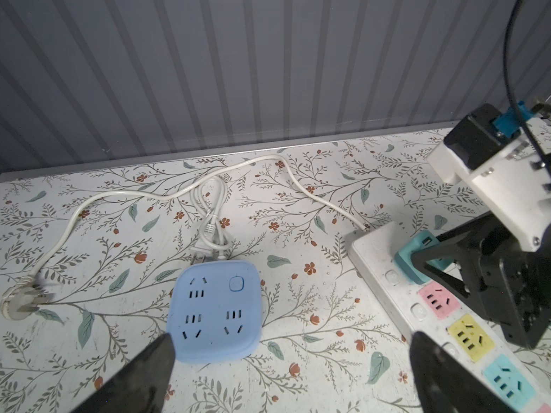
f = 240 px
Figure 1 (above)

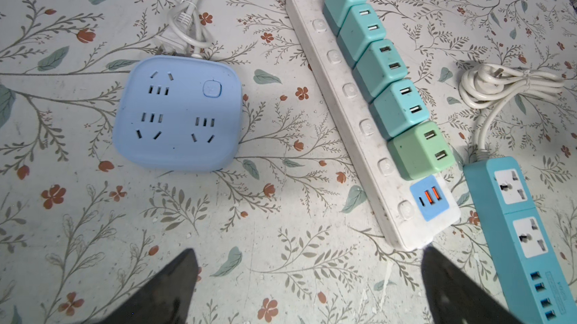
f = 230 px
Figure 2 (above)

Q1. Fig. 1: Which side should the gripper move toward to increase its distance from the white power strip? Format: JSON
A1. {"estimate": "left"}

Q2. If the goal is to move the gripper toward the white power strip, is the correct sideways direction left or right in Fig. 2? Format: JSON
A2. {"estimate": "right"}

